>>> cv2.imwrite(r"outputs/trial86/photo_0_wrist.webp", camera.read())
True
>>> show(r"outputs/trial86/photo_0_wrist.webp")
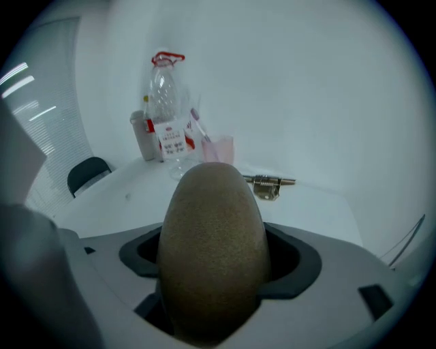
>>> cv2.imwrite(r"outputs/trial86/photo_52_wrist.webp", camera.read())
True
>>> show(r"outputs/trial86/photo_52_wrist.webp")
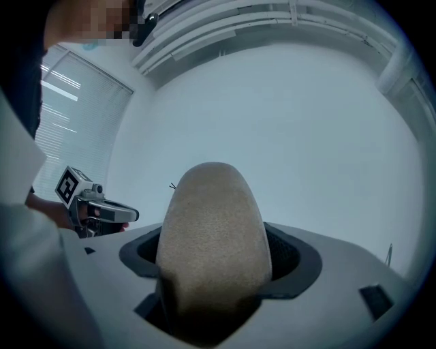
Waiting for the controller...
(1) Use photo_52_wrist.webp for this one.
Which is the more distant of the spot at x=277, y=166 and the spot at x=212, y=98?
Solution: spot at x=212, y=98
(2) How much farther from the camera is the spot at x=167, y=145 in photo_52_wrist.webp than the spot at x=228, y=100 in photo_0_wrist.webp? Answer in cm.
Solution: 58.7
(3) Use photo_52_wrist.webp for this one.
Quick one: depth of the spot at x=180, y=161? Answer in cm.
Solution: 72.4
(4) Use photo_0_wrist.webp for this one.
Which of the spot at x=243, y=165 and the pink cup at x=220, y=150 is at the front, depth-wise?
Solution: pink cup at x=220, y=150
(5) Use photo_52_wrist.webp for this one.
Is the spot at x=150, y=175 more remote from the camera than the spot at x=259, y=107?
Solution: Yep
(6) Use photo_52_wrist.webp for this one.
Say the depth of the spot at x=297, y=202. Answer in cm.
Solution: 41.4
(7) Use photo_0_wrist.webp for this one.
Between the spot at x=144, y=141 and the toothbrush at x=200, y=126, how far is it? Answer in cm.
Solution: 28.8
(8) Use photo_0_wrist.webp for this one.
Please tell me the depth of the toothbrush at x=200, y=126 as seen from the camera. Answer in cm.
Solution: 26.4
